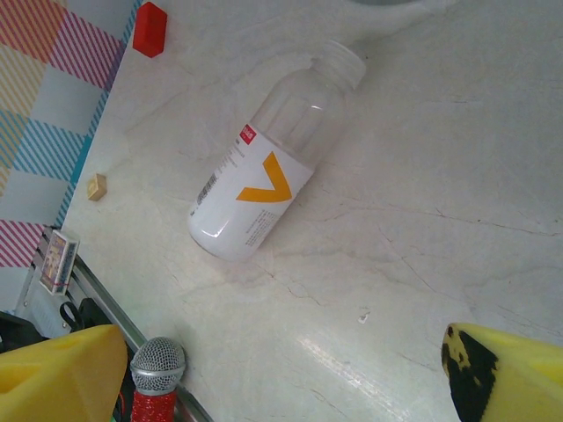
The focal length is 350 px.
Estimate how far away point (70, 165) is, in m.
0.603
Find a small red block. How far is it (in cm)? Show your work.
Position in the image: (150, 28)
Edge pixels: (135, 28), (165, 31)
Apparent size = √((165 − 135)² + (31 − 28)²) = 30 px
Real size ≈ 3.9 cm
Depth = focal length × real size ÷ apparent size = 350 × 3.9 ÷ 30 = 45.5 cm
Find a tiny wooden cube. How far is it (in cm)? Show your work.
Position in the image: (97, 185)
Edge pixels: (96, 173), (96, 200)
Apparent size = 200 − 173 = 27 px
Real size ≈ 4.0 cm
Depth = focal length × real size ÷ apparent size = 350 × 4.0 ÷ 27 = 51.9 cm
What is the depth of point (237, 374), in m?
0.310
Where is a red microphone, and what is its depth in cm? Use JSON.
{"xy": [157, 378], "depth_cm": 31.5}
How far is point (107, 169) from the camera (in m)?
0.510
